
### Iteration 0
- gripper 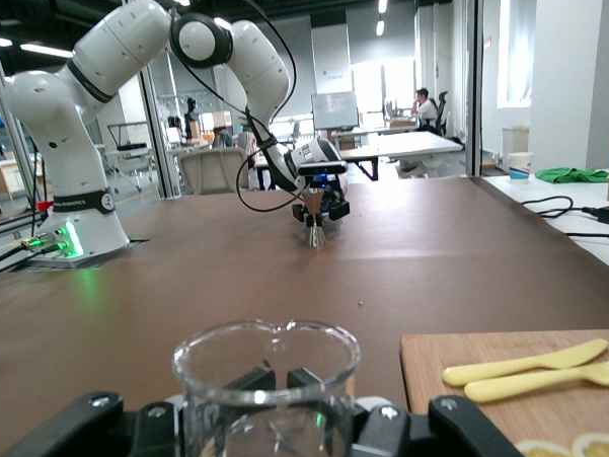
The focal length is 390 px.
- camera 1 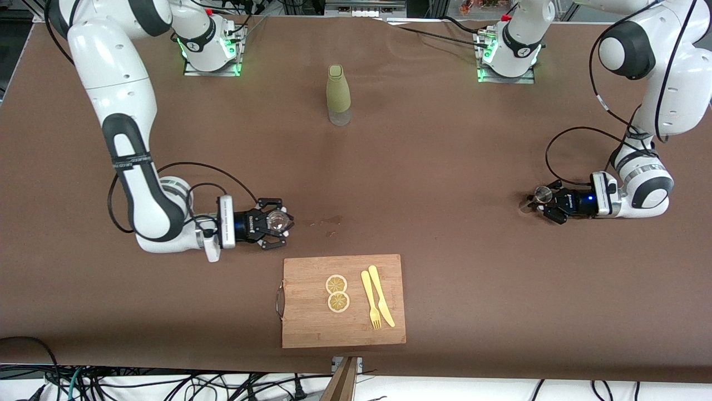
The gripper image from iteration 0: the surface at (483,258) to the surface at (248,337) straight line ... 60.5 cm

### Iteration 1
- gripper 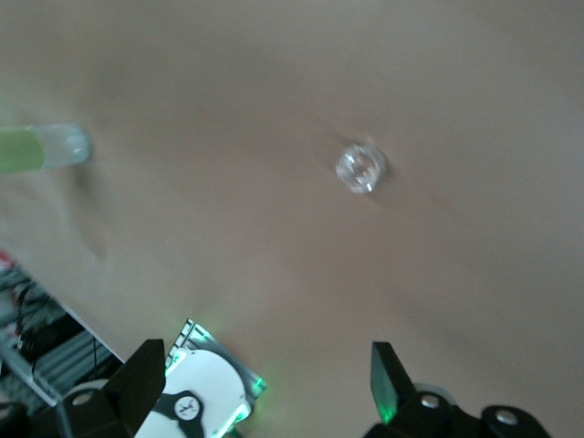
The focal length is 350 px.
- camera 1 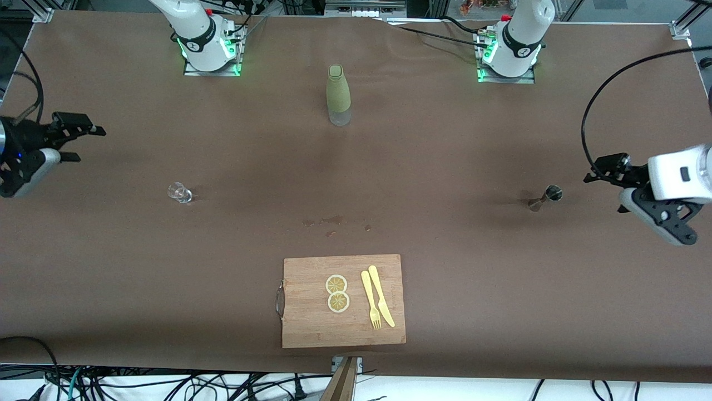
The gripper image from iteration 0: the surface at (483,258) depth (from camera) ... 66.3 cm

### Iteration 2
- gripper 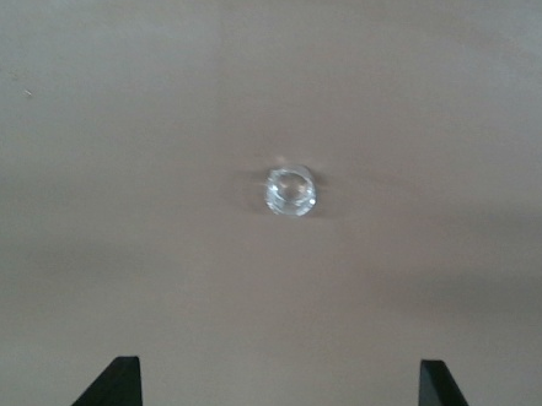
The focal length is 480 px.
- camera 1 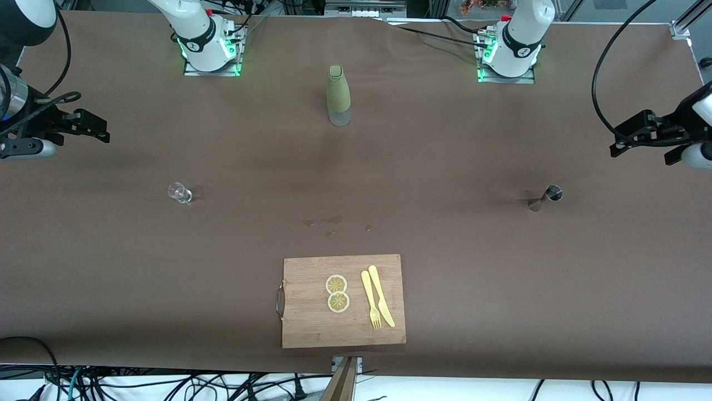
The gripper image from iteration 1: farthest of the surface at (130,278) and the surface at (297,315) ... the surface at (130,278)
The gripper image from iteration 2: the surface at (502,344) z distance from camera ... 54.7 cm
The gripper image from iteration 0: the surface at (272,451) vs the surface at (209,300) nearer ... the surface at (272,451)
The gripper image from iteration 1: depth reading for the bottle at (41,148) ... 57.2 cm
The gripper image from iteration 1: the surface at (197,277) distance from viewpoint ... 63.9 cm
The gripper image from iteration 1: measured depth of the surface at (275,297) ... 58.1 cm
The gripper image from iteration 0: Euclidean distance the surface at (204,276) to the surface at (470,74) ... 108.9 cm
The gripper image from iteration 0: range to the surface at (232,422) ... 10.8 cm
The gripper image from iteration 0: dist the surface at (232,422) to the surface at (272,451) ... 1.3 cm
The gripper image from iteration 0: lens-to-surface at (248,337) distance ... 15.6 cm
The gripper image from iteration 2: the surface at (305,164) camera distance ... 52.1 cm
